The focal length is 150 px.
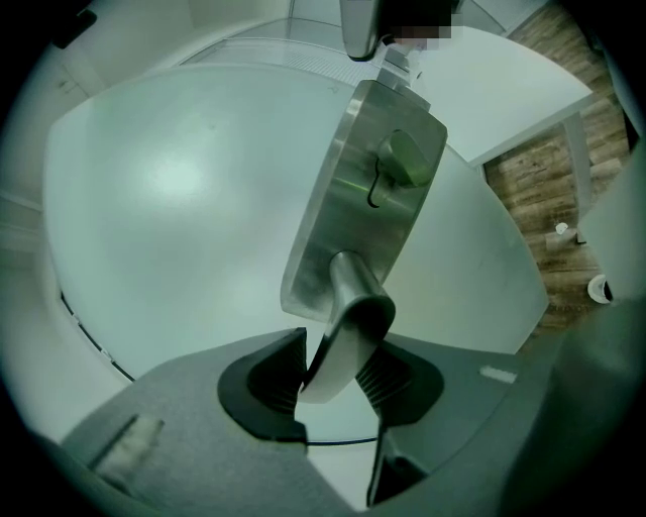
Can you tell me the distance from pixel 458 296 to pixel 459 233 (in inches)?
5.39

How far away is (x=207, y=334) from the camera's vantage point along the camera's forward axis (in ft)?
0.871

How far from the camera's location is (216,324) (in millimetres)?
259

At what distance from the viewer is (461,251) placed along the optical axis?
24.1cm

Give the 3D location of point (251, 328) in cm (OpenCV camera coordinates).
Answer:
(-14.0, 14.0, 26.2)

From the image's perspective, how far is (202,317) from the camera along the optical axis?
0.836ft

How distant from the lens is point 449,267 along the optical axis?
0.246 metres

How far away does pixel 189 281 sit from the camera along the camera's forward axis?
23.6 cm

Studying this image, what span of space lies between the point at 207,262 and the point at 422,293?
394 millimetres

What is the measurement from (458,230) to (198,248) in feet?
1.567

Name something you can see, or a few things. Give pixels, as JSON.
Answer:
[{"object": "steel lock plate", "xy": [368, 192]}]

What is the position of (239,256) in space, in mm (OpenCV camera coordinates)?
(-138, 1, 229)

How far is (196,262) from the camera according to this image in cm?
22.8

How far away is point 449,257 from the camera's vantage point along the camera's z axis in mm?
242
